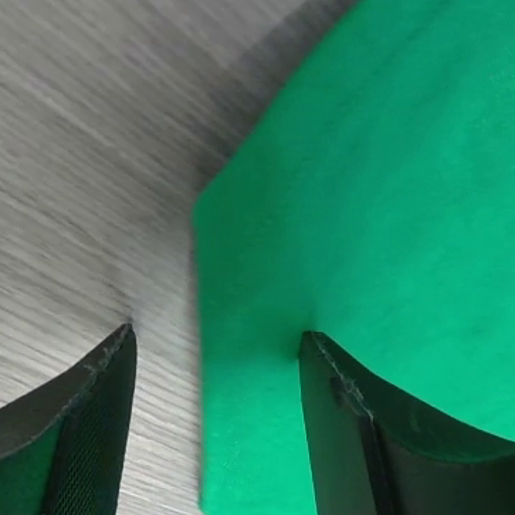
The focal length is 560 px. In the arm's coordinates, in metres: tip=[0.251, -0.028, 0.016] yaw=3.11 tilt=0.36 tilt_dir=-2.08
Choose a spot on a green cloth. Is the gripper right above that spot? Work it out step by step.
Green cloth: at (454, 199)
Going straight down, the gripper lands at: (217, 327)
Offset right in the image: about 0.062 m
Offset up in the image: about 0.035 m
Image right, in the arm's axes = (cos(yaw), sin(yaw)) = (cos(3.11), sin(3.11)) = (-1.000, 0.032)
Image up, in the arm's axes = (-sin(yaw), cos(yaw)) = (-0.032, -1.000)
Move = offset right * image right + offset up * image up = 0.062 * (-1.000, 0.032) + 0.035 * (-0.032, -1.000) = (-0.063, -0.033) m
Target = tip + move = (0.251, -0.028) + (-0.063, -0.033) = (0.188, -0.061) m
Length of the move = sqrt((-0.063)^2 + (-0.033)^2) = 0.071 m
Lined up (within 0.02 m)? 0.071 >= 0.02, so no
